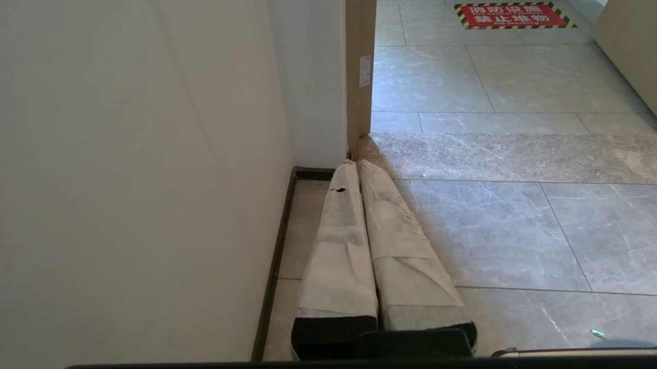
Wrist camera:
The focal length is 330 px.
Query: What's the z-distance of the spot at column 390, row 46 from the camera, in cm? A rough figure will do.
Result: About 176 cm
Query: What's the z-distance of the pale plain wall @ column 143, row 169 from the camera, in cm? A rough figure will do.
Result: About 33 cm
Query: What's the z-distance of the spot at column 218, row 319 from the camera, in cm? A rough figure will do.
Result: About 52 cm
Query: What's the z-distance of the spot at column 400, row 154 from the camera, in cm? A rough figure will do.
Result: About 116 cm
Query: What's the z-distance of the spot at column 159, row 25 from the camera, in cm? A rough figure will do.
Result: About 34 cm
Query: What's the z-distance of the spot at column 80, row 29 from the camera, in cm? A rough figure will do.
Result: About 25 cm
